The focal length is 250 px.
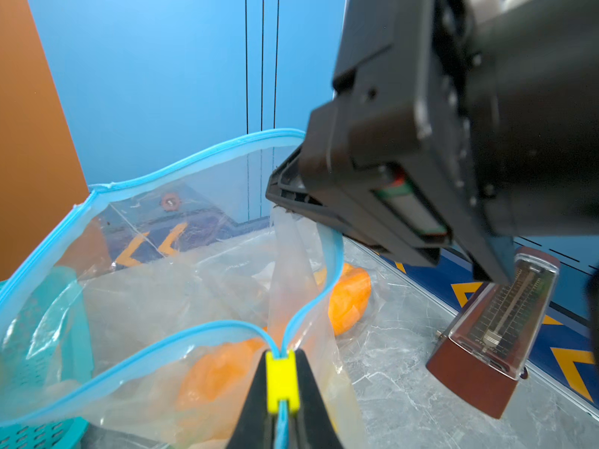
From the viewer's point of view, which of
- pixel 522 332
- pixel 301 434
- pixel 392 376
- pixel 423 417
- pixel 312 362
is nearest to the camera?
pixel 301 434

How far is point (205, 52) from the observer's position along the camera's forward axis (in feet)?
1.502

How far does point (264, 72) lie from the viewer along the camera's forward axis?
0.540m

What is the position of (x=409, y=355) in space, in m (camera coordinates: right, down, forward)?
(0.174, 0.195, 0.416)

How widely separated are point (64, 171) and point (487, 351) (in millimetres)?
692

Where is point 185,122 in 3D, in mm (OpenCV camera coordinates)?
(-229, -192, 488)

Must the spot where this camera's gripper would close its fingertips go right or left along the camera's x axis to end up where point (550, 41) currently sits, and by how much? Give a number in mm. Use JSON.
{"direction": "right", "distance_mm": 55}

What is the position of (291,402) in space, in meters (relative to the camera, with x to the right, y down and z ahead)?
(-0.002, 0.046, 0.070)

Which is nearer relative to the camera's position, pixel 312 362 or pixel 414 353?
pixel 312 362

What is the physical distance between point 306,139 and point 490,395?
0.441 m

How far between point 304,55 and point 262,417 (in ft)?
2.164

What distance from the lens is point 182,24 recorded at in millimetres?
419

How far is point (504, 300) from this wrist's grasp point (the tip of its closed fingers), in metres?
0.347

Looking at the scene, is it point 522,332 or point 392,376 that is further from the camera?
point 392,376

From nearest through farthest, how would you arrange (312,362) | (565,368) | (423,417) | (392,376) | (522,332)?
(312,362) → (522,332) → (423,417) → (392,376) → (565,368)

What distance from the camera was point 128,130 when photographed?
436 millimetres

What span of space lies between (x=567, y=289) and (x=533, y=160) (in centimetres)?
53.5

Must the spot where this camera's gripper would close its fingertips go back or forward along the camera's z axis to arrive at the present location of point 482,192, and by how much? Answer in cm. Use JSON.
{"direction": "back", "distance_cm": 3.2}

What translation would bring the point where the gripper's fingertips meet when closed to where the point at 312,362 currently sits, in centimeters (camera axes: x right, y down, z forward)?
(1.2, 1.3, 2.7)

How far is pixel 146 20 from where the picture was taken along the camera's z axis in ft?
1.276

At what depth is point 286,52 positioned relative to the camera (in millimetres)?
550

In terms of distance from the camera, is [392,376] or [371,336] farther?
[371,336]

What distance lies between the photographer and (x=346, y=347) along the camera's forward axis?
1.361 feet

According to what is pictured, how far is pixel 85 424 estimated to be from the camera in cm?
20.0

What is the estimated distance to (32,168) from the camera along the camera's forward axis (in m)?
0.379

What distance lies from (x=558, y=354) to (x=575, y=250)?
6.90 inches

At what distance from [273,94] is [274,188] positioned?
0.509m
